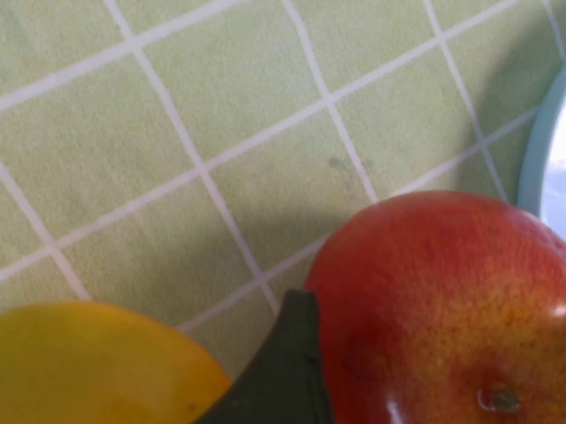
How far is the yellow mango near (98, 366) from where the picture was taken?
123 millimetres
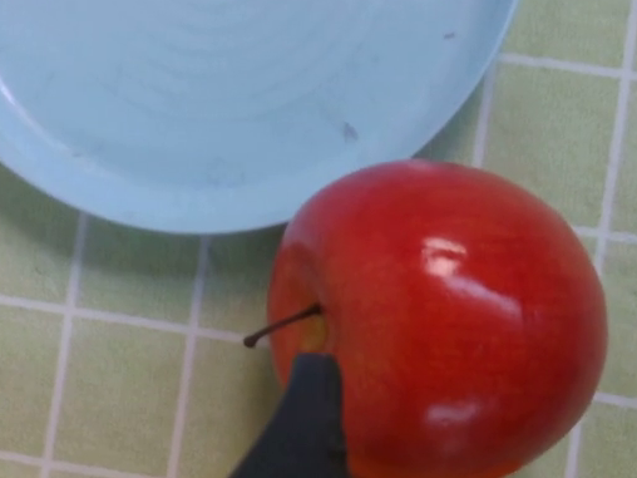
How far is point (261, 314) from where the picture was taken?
236 millimetres
